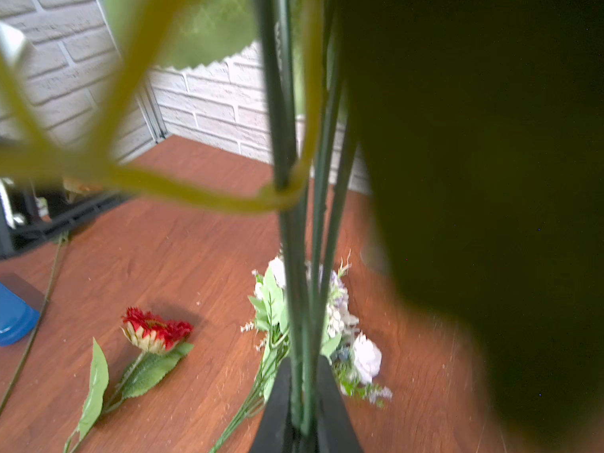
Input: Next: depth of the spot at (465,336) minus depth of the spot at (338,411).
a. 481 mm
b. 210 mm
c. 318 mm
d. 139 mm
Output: c. 318 mm
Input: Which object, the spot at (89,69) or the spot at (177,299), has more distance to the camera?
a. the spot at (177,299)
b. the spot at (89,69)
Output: b. the spot at (89,69)
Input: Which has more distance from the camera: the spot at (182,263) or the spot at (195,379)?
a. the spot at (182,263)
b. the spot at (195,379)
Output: a. the spot at (182,263)
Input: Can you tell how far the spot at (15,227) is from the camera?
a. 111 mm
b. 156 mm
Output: b. 156 mm
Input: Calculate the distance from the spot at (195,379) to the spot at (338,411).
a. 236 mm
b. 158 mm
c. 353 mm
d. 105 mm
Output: c. 353 mm
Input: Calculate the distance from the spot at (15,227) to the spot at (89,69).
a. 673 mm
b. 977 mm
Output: a. 673 mm
